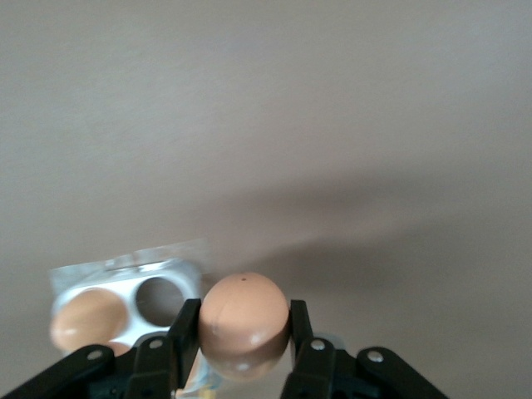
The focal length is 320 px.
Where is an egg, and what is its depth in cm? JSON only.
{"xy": [243, 327], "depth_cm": 13.7}
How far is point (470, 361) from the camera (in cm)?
28.8
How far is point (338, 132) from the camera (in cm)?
25.6
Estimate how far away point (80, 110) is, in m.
0.249
